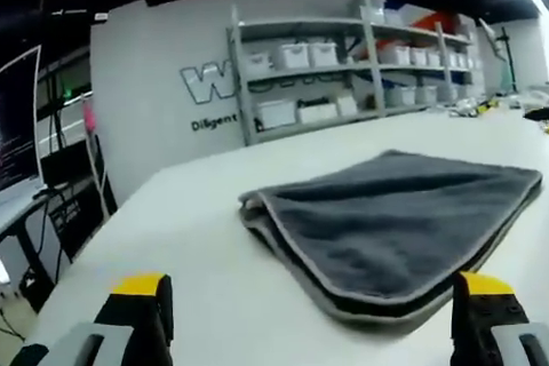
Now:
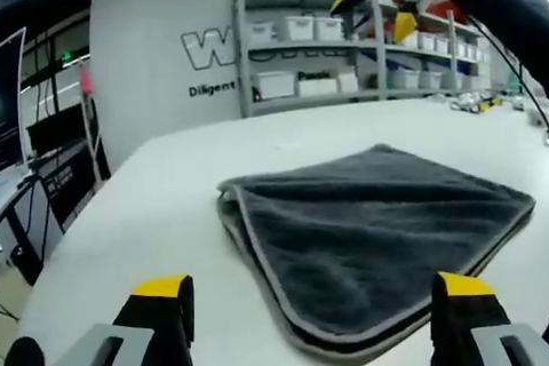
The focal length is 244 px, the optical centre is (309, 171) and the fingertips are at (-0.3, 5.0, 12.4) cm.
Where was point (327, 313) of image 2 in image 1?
[369, 284]
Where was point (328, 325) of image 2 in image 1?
[373, 292]
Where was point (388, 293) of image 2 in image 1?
[425, 260]
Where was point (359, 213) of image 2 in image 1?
[383, 203]
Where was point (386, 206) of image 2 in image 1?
[407, 195]
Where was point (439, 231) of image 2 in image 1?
[459, 208]
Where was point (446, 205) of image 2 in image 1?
[461, 187]
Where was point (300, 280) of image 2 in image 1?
[337, 261]
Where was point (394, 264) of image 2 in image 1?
[424, 238]
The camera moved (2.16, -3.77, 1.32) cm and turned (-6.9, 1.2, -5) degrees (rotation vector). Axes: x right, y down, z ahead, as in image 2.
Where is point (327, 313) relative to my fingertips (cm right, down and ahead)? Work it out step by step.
Same point in image 1: (369, 284)
Lens distortion: too large to triangulate
Depth by eye ≈ 15.6 cm
Right of the camera ≈ 1.3 cm
Down from the camera ≈ 10.4 cm
From the fingertips = (right, down, depth) - fingertips = (1.3, 10.4, 15.6) - (-0.3, 5.0, 12.4) = (1.6, 5.4, 3.2) cm
Would closing now pinch that exact spot? no
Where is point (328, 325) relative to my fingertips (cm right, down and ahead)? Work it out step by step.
Same point in image 1: (373, 292)
Lens distortion: too large to triangulate
Depth by eye ≈ 14.3 cm
Right of the camera ≈ 1.3 cm
Down from the camera ≈ 10.6 cm
From the fingertips = (right, down, depth) - fingertips = (1.3, 10.6, 14.3) - (-0.3, 5.0, 12.4) = (1.6, 5.6, 1.9) cm
Would closing now pinch that exact spot? no
